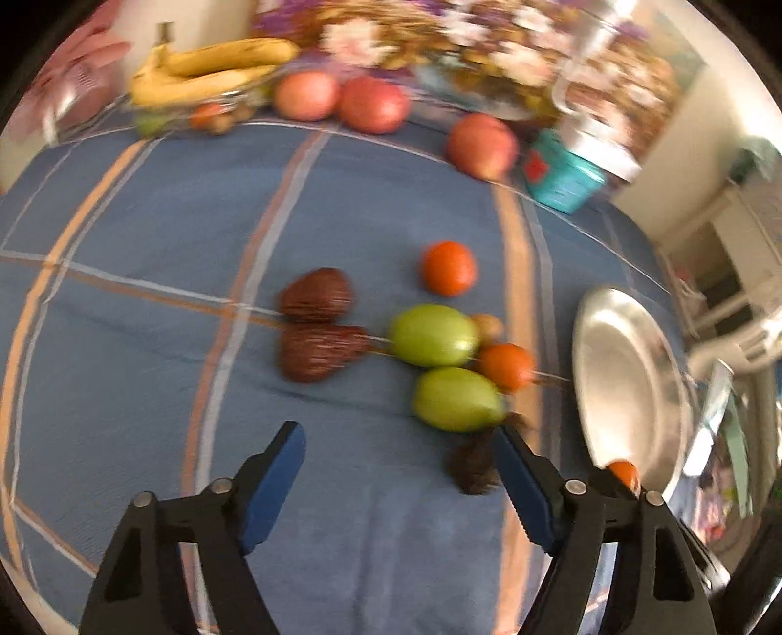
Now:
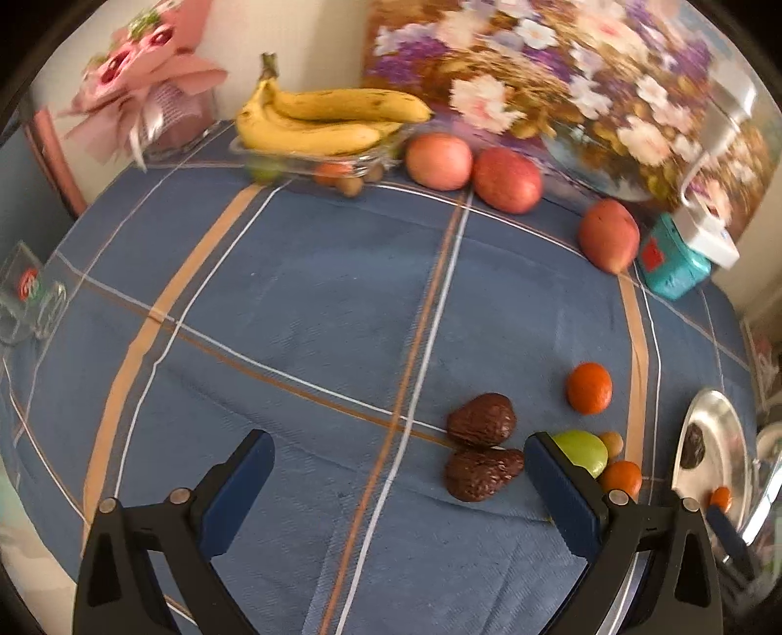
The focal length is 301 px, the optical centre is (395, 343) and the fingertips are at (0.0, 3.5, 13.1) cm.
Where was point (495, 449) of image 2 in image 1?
[331, 325]
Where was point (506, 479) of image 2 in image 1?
[345, 356]
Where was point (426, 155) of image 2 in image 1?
[292, 90]
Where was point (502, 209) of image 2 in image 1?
[366, 131]
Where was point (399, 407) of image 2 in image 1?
[234, 295]
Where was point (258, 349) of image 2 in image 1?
[123, 267]
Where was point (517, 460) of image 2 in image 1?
[356, 335]
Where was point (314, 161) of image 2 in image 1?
[191, 106]
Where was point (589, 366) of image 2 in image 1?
[445, 247]
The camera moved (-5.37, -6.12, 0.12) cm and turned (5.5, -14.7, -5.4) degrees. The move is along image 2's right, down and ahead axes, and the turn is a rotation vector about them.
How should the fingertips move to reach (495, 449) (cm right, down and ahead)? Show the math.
Same point in image 1: (331, 325)
Lens distortion: too large to triangulate
Depth ≈ 17.1 cm
Right of the camera ≈ 6.2 cm
Down from the camera ≈ 6.6 cm
Offset = (right, down, depth) - fingertips = (6.2, 6.6, 17.1) - (0.0, 3.5, 13.1) = (6.2, 3.1, 4.0) cm
Is that point where the fingertips would close? no
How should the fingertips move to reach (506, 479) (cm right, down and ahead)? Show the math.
Same point in image 1: (345, 356)
Lens distortion: too large to triangulate
Depth ≈ 16.1 cm
Right of the camera ≈ 6.8 cm
Down from the camera ≈ 8.3 cm
Offset = (right, down, depth) - fingertips = (6.8, 8.3, 16.1) - (0.0, 3.5, 13.1) = (6.8, 4.8, 3.0) cm
Is that point where the fingertips would close? no
